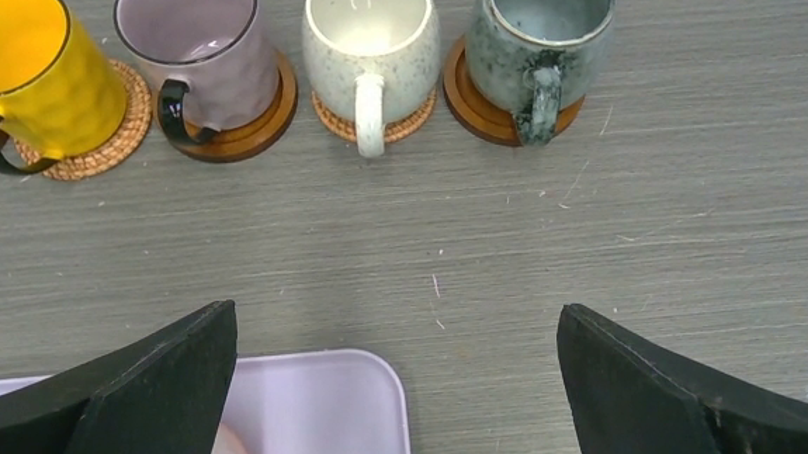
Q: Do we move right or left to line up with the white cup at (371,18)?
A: left
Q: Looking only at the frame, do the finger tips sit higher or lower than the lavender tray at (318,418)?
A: higher
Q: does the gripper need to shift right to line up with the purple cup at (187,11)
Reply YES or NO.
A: NO
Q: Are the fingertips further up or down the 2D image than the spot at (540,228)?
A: down
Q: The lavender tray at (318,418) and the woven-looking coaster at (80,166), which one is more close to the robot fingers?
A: the lavender tray
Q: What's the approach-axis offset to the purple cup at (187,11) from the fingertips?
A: 28.6 centimeters
